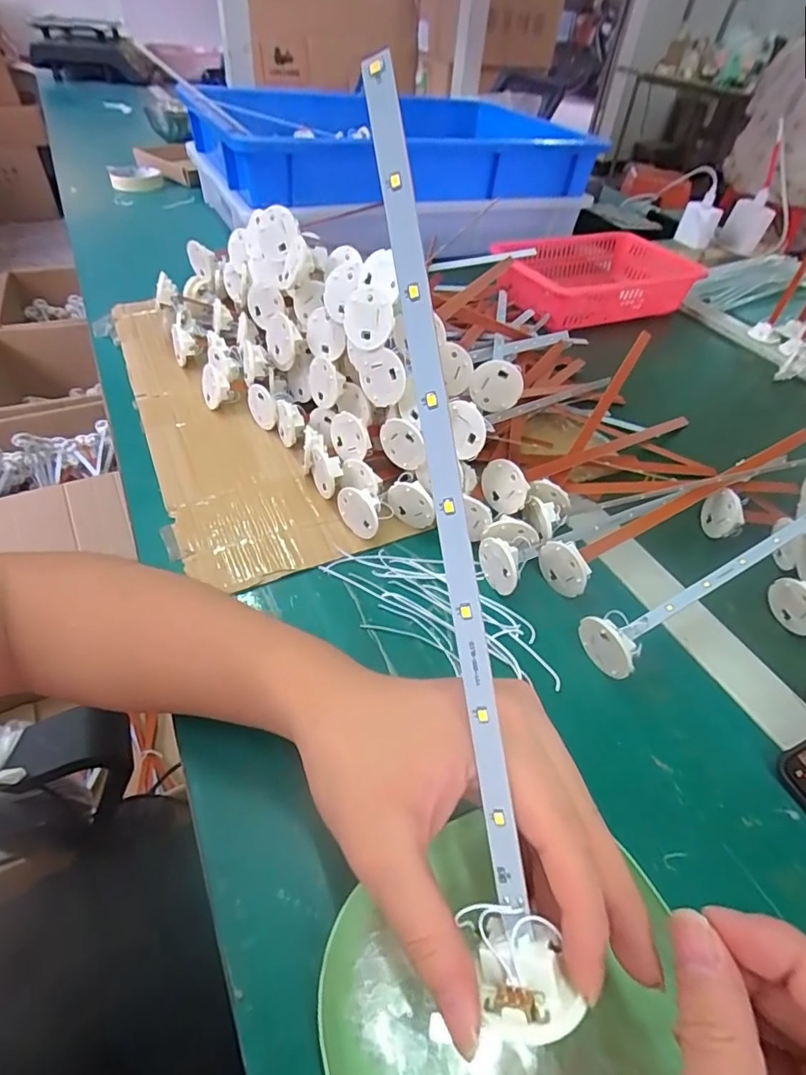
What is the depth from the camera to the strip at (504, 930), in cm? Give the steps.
Edges: (366, 68), (560, 1039)
Physical size parallel to the image plane ≈ 30.7 cm
Apparent size = sqrt((560 - 366)^2 + (1039 - 68)^2) = 990 px
Focal length ≈ 530 px
Distance = focal length * physical size / apparent size = 530 * 30.7 / 990 = 16.4 cm
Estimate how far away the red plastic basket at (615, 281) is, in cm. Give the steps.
Edges: (505, 290), (704, 268)
Physical size parallel to the image plane ≈ 26.8 cm
Apparent size = sqrt((704 - 505)^2 + (290 - 268)^2) = 200 px
Distance = focal length * physical size / apparent size = 530 * 26.8 / 200 = 71.0 cm
